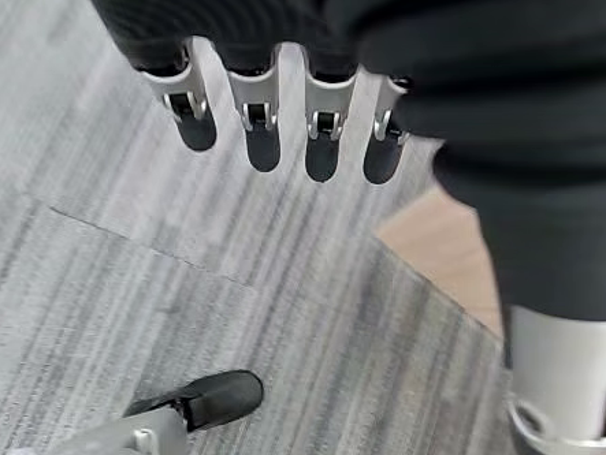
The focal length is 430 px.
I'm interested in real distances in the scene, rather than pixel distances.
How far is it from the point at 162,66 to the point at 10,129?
539mm

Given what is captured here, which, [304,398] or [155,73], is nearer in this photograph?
[155,73]

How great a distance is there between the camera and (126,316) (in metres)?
0.531

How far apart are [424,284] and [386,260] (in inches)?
2.62

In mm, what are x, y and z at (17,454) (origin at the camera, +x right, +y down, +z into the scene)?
(-334, 264, 462)

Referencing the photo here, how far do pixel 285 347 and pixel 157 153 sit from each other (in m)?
0.313

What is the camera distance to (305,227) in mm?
611

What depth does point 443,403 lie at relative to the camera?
582 millimetres

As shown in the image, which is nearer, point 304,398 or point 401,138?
point 401,138

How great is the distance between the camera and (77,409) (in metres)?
0.488

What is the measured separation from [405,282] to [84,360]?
44.0 centimetres

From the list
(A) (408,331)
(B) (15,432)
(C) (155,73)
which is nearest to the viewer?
(C) (155,73)

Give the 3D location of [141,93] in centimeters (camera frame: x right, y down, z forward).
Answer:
(-21.9, -17.8, 60.3)

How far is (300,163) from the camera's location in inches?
24.96

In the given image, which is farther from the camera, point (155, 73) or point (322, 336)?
point (322, 336)

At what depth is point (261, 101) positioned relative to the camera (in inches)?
6.44

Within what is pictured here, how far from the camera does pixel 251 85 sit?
152 mm

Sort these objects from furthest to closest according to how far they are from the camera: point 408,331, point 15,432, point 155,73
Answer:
point 408,331 → point 15,432 → point 155,73

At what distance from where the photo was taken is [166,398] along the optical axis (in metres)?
0.503

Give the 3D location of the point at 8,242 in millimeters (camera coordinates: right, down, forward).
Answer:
(-364, 19, 524)

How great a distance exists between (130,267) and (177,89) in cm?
44.8

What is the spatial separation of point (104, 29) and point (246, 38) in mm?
636

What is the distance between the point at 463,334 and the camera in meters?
0.613
